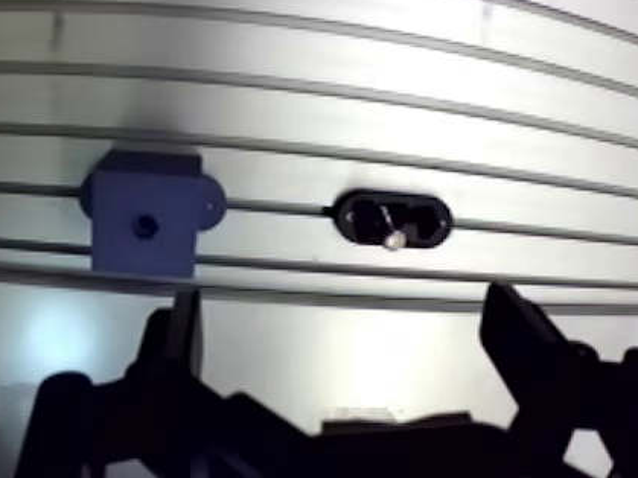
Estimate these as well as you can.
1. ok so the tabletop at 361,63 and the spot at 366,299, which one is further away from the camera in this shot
the spot at 366,299
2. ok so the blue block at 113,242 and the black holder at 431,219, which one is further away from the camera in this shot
the black holder
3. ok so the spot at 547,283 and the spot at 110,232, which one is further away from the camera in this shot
the spot at 547,283
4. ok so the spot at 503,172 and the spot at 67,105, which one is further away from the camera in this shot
the spot at 503,172
